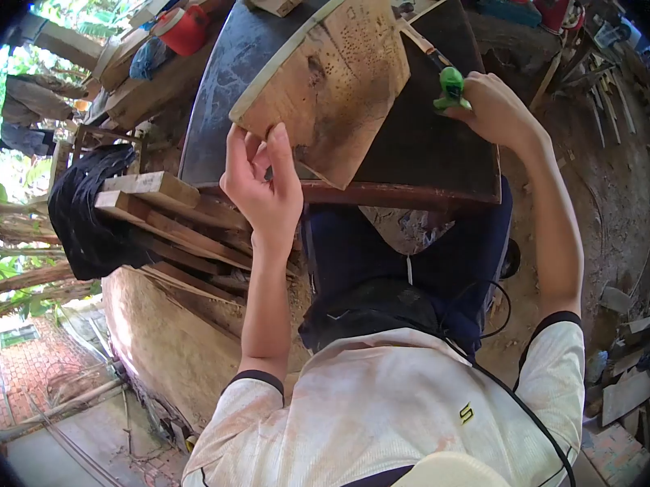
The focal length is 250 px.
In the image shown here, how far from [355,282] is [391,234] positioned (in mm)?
618

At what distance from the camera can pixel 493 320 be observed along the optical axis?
98.4 centimetres

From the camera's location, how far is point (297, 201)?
25.1 centimetres

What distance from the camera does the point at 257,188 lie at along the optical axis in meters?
0.23

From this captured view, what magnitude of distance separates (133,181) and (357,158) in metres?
0.42

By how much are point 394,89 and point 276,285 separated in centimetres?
35.5

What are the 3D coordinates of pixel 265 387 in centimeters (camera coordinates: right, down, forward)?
(-8.6, 20.8, 31.0)

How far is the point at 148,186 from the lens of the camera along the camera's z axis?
35.3 centimetres

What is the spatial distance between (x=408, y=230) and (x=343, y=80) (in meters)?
0.89

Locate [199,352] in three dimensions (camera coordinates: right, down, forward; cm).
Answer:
(-77.1, 66.2, 128.5)

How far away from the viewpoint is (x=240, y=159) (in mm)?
211

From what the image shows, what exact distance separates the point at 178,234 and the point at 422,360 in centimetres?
58.8

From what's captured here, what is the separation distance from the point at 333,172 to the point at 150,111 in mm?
1408

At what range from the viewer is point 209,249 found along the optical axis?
64.0 centimetres

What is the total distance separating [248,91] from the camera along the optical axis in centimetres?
17.9

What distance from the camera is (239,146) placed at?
0.21 meters

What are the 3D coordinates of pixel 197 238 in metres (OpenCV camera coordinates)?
(-0.342, -0.015, 0.611)

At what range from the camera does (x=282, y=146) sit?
0.22 m

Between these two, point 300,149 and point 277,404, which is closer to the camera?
point 300,149
